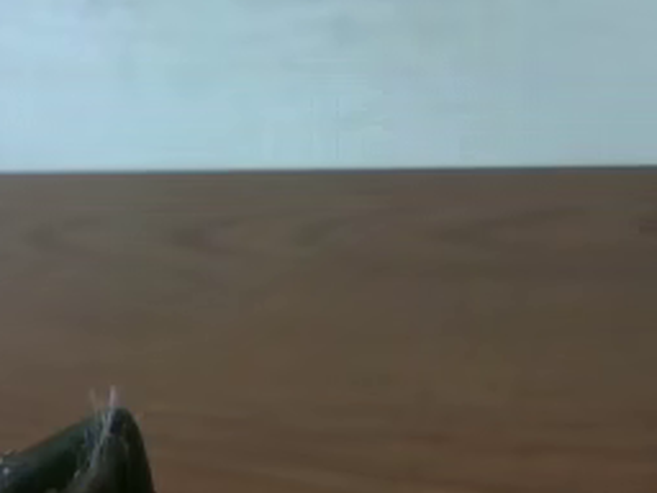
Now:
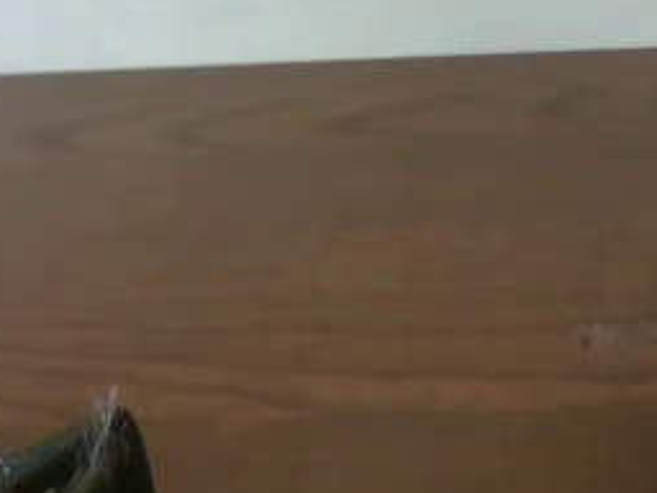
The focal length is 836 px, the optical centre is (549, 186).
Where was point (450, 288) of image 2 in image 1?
[556, 405]
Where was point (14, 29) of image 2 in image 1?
[163, 131]
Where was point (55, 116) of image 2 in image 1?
[194, 213]
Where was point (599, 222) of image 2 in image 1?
out of view
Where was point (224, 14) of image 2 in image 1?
[350, 122]
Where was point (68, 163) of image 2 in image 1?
[205, 259]
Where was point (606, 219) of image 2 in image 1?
out of view
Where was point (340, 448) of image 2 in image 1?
out of view
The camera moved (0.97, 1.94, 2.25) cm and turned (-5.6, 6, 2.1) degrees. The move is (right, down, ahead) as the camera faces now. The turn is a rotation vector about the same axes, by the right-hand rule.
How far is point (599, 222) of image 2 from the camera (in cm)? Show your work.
In image 1: out of view, so can't triangulate
Depth by eye ≈ 42.8 cm
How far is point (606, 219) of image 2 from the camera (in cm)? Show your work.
In image 1: out of view, so can't triangulate
Depth by eye ≈ 43.0 cm
